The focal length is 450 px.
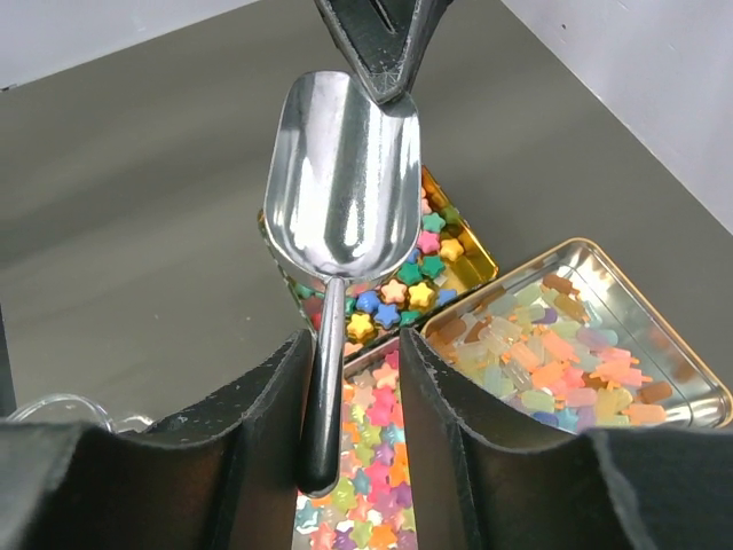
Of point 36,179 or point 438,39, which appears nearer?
point 36,179

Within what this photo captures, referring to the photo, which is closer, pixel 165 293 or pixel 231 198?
pixel 165 293

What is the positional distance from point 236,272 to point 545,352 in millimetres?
309

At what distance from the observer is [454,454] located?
6.4cm

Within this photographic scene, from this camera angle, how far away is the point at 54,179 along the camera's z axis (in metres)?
0.522

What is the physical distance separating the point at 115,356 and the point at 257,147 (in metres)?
0.274

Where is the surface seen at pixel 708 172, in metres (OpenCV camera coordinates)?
(0.351, -0.109, 0.455)

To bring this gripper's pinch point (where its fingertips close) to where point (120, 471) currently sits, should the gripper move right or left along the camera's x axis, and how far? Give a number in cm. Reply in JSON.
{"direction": "left", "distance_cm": 1.7}

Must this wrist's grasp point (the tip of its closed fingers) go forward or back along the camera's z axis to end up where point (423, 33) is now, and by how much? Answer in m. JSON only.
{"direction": "forward", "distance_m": 0.060}

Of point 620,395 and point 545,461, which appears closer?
point 545,461

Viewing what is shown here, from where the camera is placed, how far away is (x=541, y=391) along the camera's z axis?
1.271 ft

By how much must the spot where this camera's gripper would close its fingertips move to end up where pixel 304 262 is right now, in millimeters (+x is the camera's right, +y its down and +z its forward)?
(-18, -26, 9)

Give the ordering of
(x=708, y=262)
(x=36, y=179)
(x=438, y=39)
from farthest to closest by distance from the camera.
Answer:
(x=438, y=39), (x=36, y=179), (x=708, y=262)

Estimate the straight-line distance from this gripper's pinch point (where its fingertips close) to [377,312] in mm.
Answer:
272

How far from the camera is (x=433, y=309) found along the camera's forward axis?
0.381 meters

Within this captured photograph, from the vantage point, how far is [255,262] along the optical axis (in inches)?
18.24

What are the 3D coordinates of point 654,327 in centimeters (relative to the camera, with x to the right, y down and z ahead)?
(24.6, 4.1, 38.0)

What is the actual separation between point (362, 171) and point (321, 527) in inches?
11.65

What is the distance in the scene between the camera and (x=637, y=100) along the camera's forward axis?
1.619ft

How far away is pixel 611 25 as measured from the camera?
484 mm

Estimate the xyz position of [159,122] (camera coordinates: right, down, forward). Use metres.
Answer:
(-0.256, -0.194, 0.551)

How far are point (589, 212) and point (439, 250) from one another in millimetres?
172

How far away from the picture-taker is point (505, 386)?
391 millimetres

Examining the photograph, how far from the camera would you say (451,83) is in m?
0.556

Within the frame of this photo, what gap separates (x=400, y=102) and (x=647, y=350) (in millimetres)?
341

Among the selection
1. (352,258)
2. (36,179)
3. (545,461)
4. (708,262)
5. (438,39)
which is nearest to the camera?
(545,461)

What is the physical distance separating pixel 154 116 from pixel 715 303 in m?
0.654
